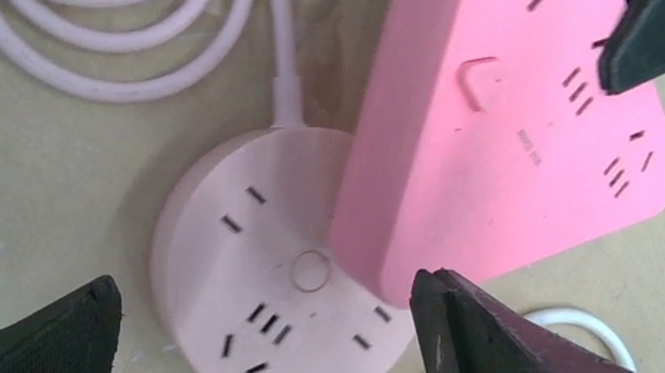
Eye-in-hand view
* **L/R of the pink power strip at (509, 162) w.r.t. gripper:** right
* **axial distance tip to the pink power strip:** 2 inches
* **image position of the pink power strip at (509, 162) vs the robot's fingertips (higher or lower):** higher
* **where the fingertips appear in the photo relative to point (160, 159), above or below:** below
